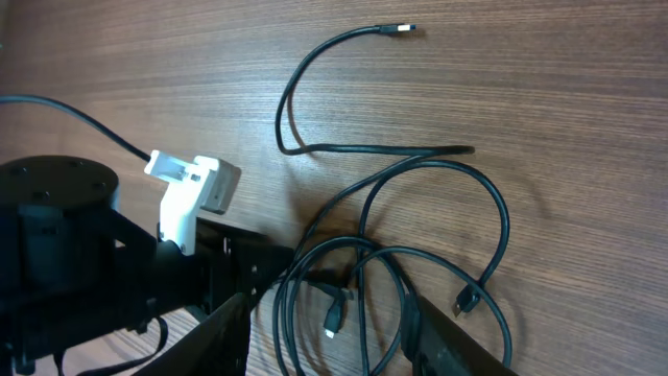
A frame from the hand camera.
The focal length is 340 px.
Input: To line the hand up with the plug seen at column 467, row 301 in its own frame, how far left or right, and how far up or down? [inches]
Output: 4.4 to the right; 5.1 down
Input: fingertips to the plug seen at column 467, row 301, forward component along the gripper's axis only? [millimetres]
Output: 141
